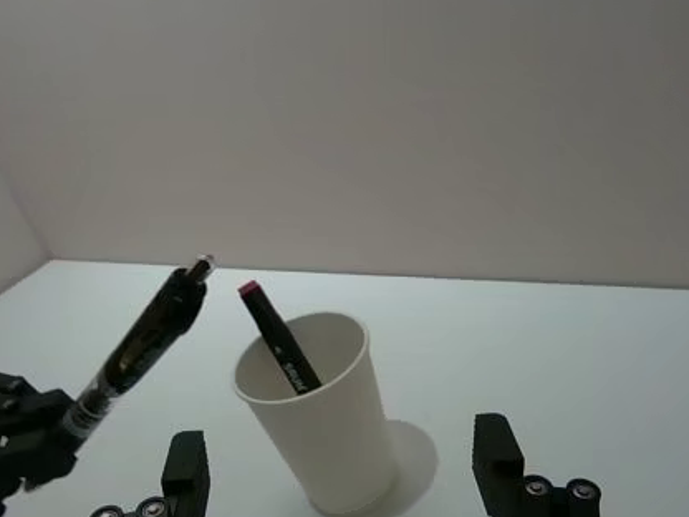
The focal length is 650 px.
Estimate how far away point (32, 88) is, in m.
0.811
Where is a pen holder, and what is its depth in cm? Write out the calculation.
Position in the image: (325, 431)
Edge pixels: (277, 446), (374, 380)
Span in pixels = sqrt((374 - 277)^2 + (446 - 380)^2) = 117 px
True span: about 7.0 cm
Distance from the camera = focal length * true span / span in pixels = 650 * 7.0 / 117 = 38.9 cm
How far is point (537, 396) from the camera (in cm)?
46.5
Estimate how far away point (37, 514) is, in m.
0.532
